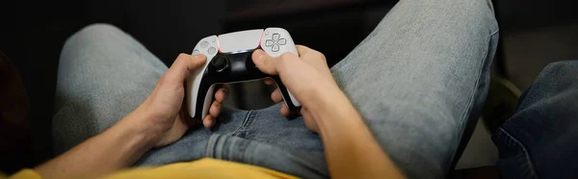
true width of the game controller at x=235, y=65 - 0.160 m
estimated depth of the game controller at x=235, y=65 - 0.902 m
